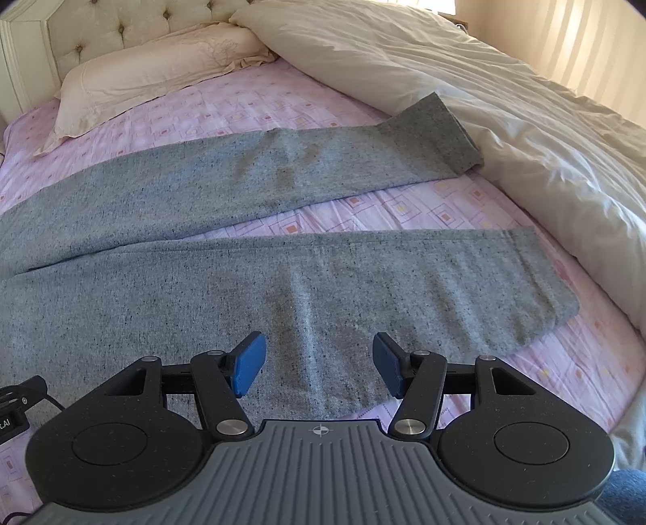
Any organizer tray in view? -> No.
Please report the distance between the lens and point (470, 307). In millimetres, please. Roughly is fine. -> Approximately 252 mm.
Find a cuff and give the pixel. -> (549, 283)
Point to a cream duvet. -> (505, 113)
